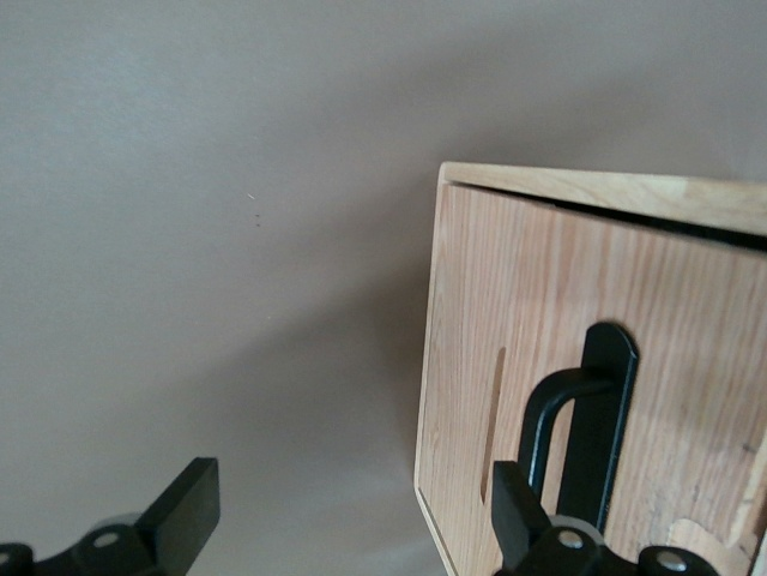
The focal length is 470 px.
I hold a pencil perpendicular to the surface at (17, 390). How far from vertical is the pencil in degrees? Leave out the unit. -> 0
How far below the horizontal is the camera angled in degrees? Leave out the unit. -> 69
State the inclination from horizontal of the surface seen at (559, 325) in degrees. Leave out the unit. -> 88
